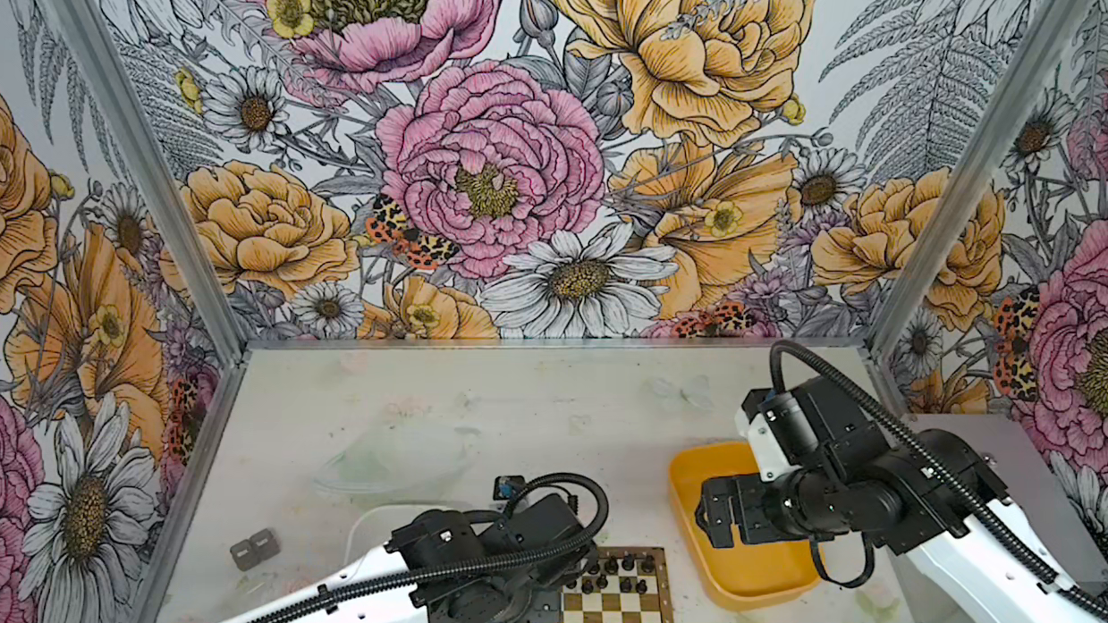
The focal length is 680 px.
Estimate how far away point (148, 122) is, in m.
0.963
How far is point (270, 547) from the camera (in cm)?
96.8
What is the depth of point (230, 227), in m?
1.100
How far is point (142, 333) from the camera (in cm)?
100.7
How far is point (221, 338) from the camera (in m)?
1.240
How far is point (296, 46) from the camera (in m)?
0.893
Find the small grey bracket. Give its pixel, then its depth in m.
(263, 544), 0.962 m
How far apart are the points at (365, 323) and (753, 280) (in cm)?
70.6
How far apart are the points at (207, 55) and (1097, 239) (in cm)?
114.7
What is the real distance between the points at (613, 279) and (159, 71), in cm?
73.8
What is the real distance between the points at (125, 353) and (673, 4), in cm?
87.4
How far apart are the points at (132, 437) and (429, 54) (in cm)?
67.8
